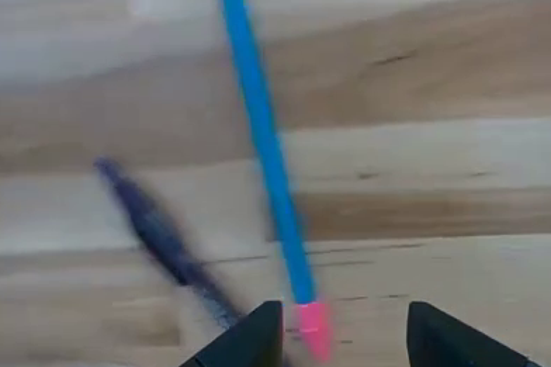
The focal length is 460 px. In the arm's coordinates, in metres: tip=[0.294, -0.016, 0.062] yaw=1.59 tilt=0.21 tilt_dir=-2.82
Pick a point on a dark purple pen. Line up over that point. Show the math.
Dark purple pen: pixel (174, 256)
Going straight down, the gripper lands at: (348, 263)
Offset right in the image ≈ -0.073 m
Offset up in the image ≈ 0.001 m
Image right, in the arm's axes = (cos(yaw), sin(yaw)) = (cos(1.59), sin(1.59)) = (-0.019, 1.000)
Image up, in the arm's axes = (-sin(yaw), cos(yaw)) = (-1.000, -0.019)
Move = offset right · image right + offset up · image up = -0.073 · (-0.019, 1.000) + 0.001 · (-1.000, -0.019) = (0.000, -0.073) m
Target = tip + move = (0.294, -0.016) + (0.000, -0.073) = (0.294, -0.089) m
Length of the move = √(0.000² + (-0.073)²) = 0.073 m
Lined up before moving (within 0.02 m)? 0.073 ≥ 0.02, so no
